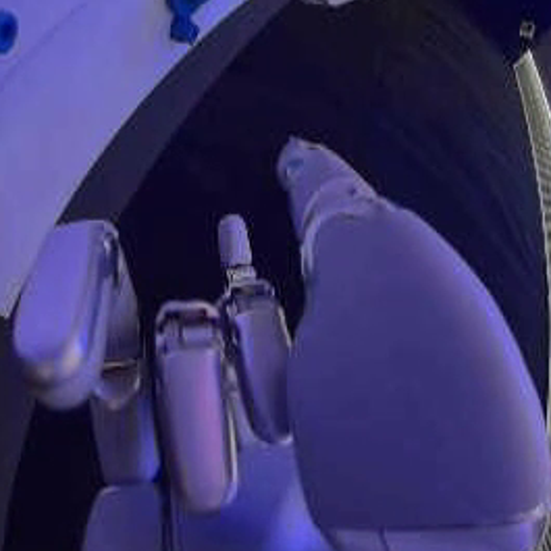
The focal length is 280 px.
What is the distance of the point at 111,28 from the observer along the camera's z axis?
0.474ft

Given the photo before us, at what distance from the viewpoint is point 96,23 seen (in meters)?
0.131

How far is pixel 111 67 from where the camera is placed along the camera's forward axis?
16.7cm

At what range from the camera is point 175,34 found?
20.8cm

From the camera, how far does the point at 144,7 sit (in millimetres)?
162

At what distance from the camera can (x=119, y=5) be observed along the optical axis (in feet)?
0.454

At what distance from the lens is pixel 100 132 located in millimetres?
194
